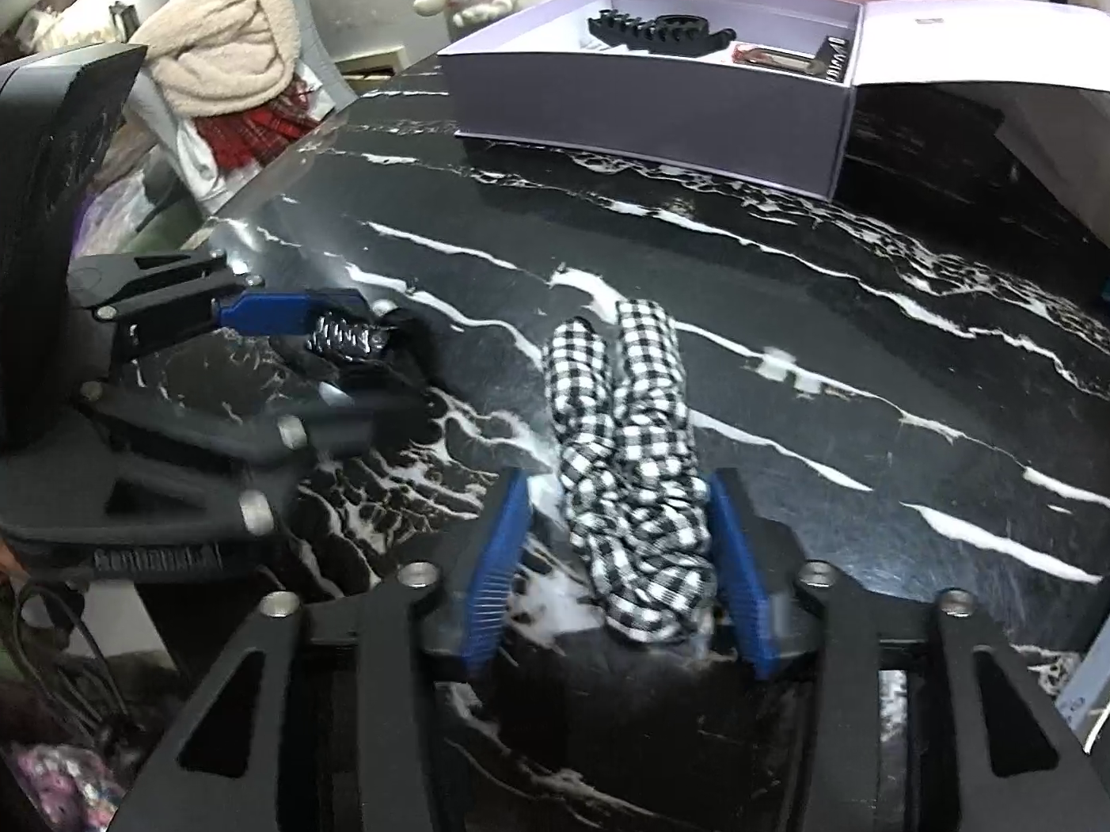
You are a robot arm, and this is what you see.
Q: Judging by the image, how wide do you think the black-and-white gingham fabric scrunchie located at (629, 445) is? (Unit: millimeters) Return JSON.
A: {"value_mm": 33}
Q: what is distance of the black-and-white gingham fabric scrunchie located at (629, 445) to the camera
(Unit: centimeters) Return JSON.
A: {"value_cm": 11.1}
